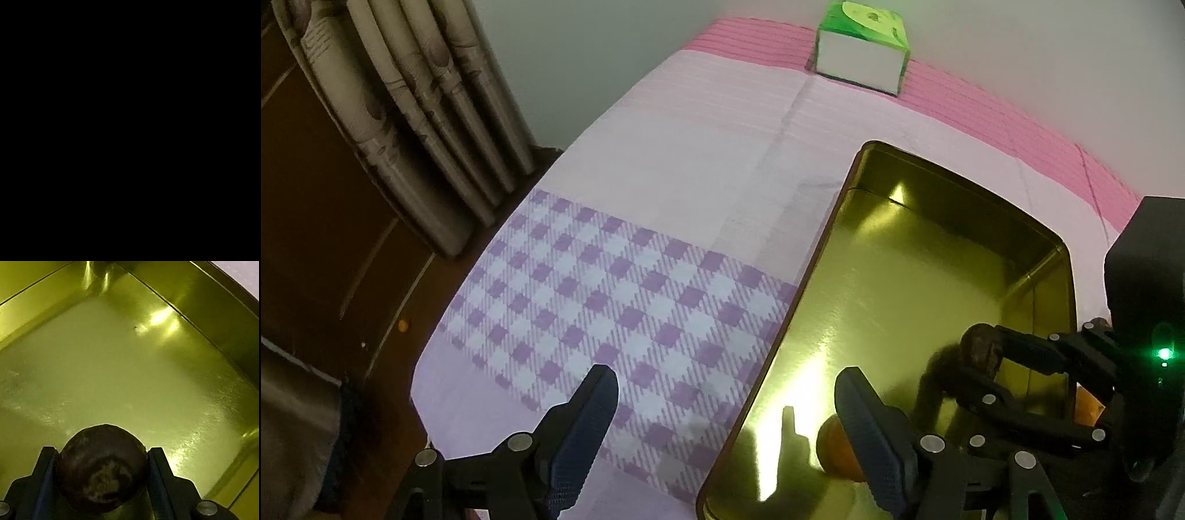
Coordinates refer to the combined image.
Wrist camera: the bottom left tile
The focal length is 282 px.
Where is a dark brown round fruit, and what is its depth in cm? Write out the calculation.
Location: (102, 473)
Edge pixels: (64, 497), (137, 439)
Size in pixels = sqrt((137 - 64)^2 + (497 - 439)^2) = 93 px
Actual size: about 3.7 cm
Distance = focal length * actual size / size in pixels = 282 * 3.7 / 93 = 11.2 cm
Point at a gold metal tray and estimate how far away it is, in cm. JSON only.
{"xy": [194, 266], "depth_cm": 13.2}
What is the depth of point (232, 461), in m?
0.13
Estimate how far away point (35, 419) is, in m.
0.14
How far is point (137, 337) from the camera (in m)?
0.16
